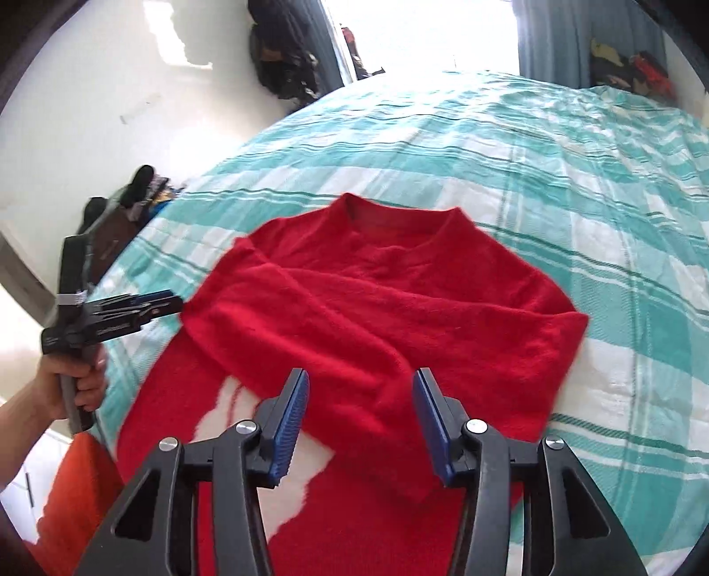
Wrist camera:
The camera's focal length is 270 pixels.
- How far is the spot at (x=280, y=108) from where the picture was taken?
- 1993 mm
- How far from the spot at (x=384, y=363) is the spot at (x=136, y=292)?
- 483 mm
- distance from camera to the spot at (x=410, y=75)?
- 923 mm
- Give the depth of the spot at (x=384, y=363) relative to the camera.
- 187 mm
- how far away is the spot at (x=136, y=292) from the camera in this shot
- 387 mm
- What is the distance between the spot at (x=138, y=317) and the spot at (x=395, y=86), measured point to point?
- 1081 mm
